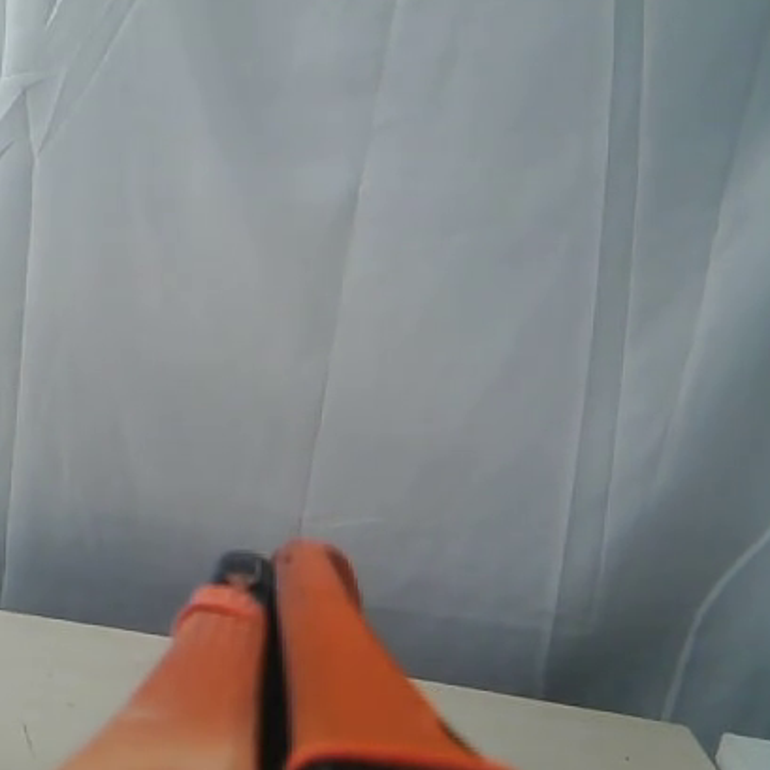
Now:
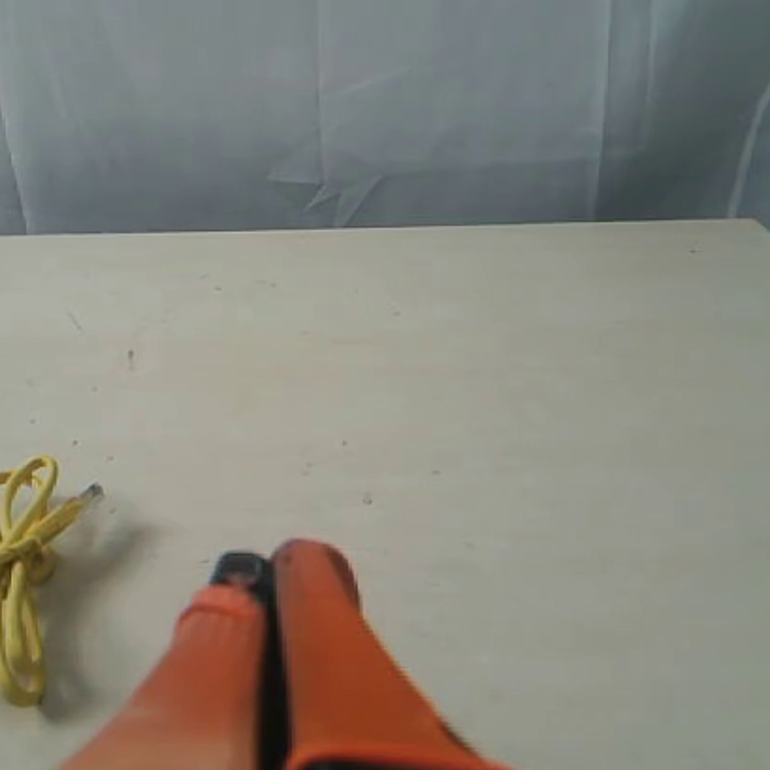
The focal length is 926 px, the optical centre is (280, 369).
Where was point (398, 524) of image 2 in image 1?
out of view
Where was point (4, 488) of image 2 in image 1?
out of view
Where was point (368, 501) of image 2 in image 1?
out of view
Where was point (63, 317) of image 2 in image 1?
[16, 726]
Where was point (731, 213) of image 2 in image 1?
[669, 705]
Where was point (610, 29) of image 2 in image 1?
[568, 523]
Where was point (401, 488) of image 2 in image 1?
out of view
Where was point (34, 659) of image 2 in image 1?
out of view
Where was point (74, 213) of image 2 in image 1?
[52, 583]
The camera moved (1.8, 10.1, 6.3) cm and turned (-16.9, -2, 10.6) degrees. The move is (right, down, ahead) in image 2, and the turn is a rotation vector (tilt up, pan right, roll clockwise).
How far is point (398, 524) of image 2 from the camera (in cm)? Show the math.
Same point in image 1: out of view, so can't triangulate
Depth by eye ≈ 40.6 cm
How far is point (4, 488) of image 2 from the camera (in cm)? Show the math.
Same point in image 1: out of view, so can't triangulate
Depth by eye ≈ 40.8 cm
